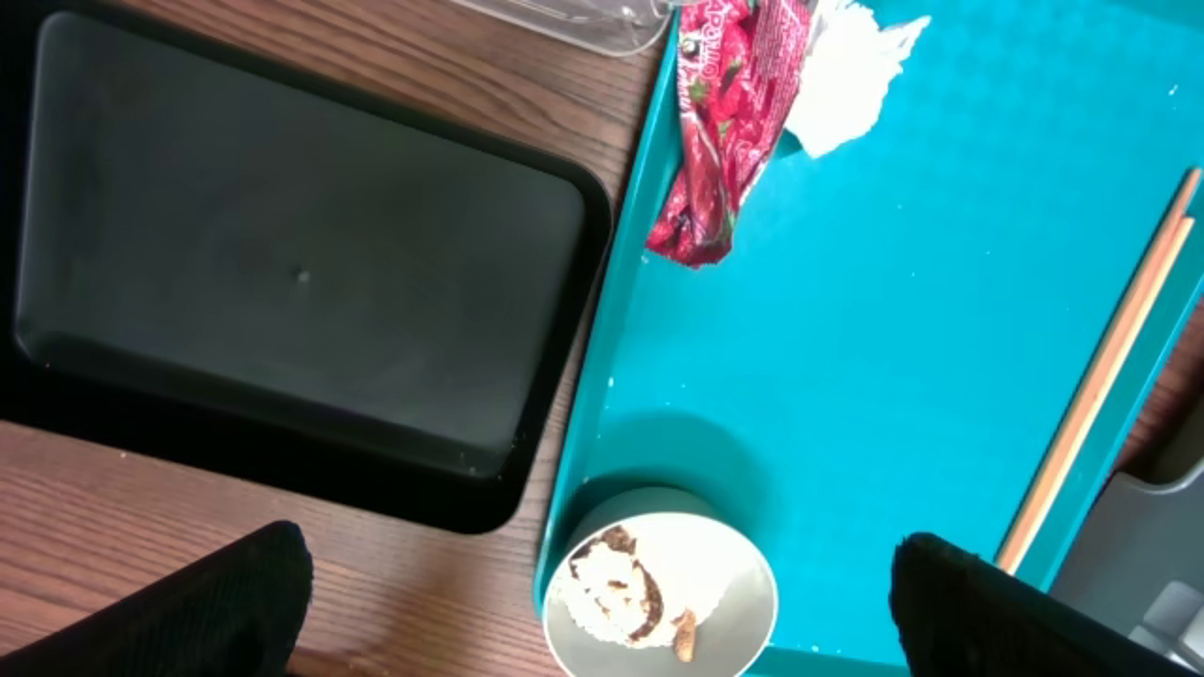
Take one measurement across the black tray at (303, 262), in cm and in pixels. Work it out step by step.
True size ≈ 19.4 cm
Opposite edges: (218, 470), (316, 78)
Size in the image = √((316 - 218)² + (470 - 78)²) = 404 px
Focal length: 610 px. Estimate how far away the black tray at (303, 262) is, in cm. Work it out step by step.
Distance from the camera = focal length × true size / size in the image = 610 × 19.4 / 404 = 29.3 cm
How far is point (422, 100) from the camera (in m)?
0.280
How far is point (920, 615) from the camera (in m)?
0.088
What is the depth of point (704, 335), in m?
0.320
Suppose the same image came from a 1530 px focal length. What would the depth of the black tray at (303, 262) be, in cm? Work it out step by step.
Distance from the camera = focal length × true size / size in the image = 1530 × 19.4 / 404 = 73.5 cm
